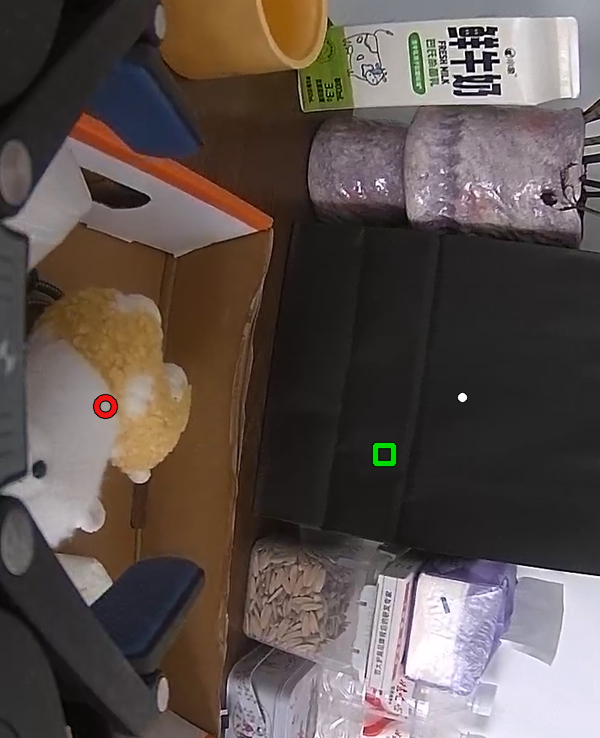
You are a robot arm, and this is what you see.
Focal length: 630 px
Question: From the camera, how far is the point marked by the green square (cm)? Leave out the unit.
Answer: 49

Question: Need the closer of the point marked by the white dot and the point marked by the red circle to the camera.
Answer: point marked by the red circle

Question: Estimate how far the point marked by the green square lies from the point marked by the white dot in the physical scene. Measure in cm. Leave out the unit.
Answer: 8

